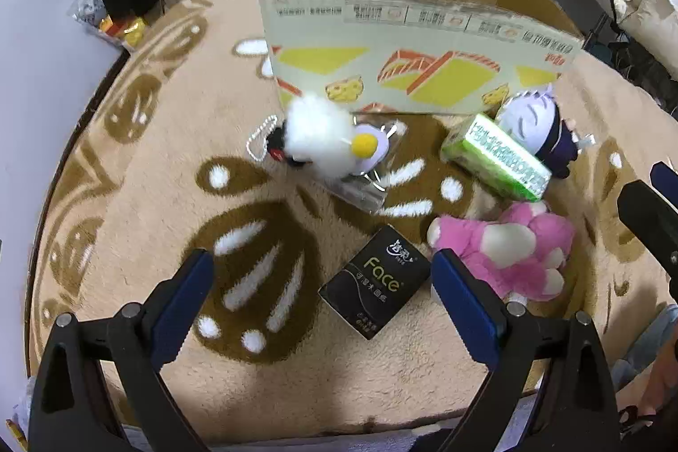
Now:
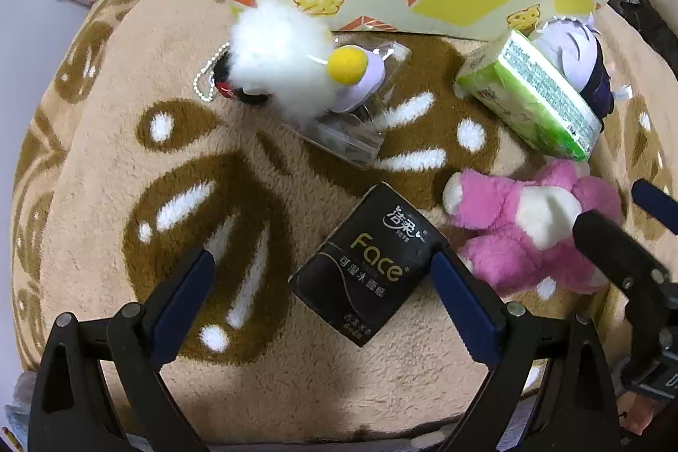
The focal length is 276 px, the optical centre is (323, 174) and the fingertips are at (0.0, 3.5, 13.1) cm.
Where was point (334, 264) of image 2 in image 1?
[352, 277]
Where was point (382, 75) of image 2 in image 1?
[386, 148]
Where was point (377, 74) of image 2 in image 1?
[383, 148]
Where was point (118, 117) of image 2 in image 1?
[177, 163]
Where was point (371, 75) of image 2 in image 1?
[379, 150]
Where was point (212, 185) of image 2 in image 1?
[263, 223]
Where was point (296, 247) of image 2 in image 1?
[323, 270]
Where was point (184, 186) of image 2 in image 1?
[240, 222]
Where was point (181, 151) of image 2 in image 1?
[237, 196]
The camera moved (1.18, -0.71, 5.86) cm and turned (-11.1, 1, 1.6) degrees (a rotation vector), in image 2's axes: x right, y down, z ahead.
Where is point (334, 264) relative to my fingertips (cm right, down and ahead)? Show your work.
In image 1: (352, 277)
Lens distortion: too large to triangulate
Depth ≈ 11.4 cm
Right of the camera ≈ 0.5 cm
Down from the camera ≈ 3.9 cm
From the fingertips = (right, down, depth) - fingertips = (0.5, 3.9, 11.4) - (0.0, 3.5, 13.1) = (0.5, 0.4, -1.7) cm
Between the fingers? yes
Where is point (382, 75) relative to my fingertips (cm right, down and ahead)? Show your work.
In image 1: (386, 148)
Lens distortion: too large to triangulate
Depth ≈ 14.0 cm
Right of the camera ≈ 3.2 cm
Down from the camera ≈ -5.3 cm
From the fingertips = (right, down, depth) - fingertips = (3.2, -5.3, 14.0) - (0.0, 3.5, 13.1) = (3.2, -8.8, 0.9) cm
Between the fingers? no
